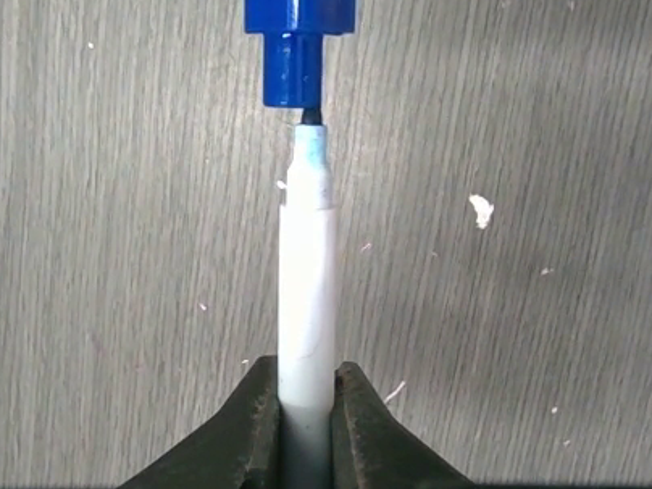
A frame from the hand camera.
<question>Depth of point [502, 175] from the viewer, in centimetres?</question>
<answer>It's about 21.4cm away.</answer>
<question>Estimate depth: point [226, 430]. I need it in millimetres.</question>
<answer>Estimated at 102mm.</answer>
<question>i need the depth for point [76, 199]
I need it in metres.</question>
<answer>I'd say 0.240m.</answer>
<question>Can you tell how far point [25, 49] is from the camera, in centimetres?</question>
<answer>It's about 23.6cm away.</answer>
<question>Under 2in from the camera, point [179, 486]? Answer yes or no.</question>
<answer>No</answer>
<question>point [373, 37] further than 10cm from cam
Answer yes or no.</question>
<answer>Yes</answer>
